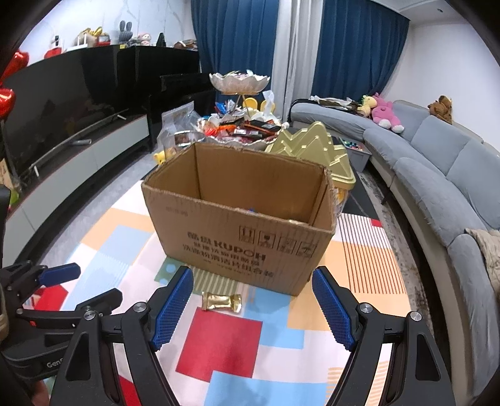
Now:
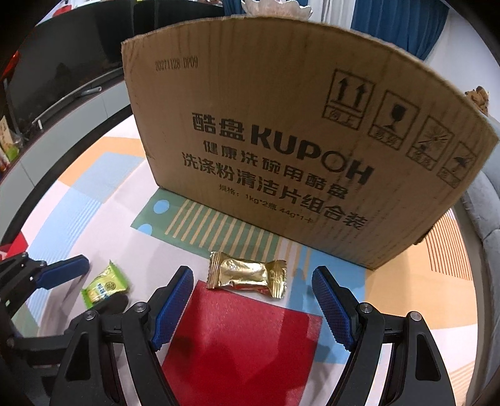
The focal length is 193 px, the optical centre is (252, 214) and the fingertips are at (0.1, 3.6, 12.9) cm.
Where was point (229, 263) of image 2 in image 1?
[212, 297]
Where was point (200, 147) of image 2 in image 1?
[192, 244]
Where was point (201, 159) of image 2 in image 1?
[193, 248]
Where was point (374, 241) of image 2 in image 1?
[284, 282]
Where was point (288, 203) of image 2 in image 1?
[236, 267]
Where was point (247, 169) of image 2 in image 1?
[215, 254]
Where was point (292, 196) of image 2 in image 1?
[236, 265]
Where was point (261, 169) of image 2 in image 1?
[221, 254]
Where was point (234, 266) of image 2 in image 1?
[214, 298]
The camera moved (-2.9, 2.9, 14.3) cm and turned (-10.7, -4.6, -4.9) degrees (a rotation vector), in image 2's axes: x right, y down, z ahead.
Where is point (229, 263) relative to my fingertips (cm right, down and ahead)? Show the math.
Match in image 1: (212, 297)
Lens distortion: too large to triangulate
Depth by eye ≈ 13.4 cm
Right of the camera = (x − centre x) × depth ÷ focal length = (229 − 252) × 13.4 ÷ 193 = -1.6 cm
Down from the camera = (y − centre y) × depth ÷ focal length = (263 − 214) × 13.4 ÷ 193 = 3.4 cm
From the fingertips = (right, down, depth) − fingertips = (-1.6, 3.4, 13.4) − (0.1, 3.6, 12.9) = (-1.7, -0.2, 0.5) cm
If I closed now, would that point be between the fingertips? maybe
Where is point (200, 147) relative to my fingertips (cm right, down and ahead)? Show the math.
Match in image 1: (192, 244)
Lens distortion: too large to triangulate
Depth by eye ≈ 11.7 cm
Right of the camera ≈ -3.4 cm
Down from the camera ≈ -4.4 cm
From the fingertips = (right, down, depth) − fingertips = (-3.4, -4.4, 11.7) − (0.1, 3.6, 12.9) = (-3.5, -8.0, -1.2) cm
If I closed now, would that point be between the fingertips? no
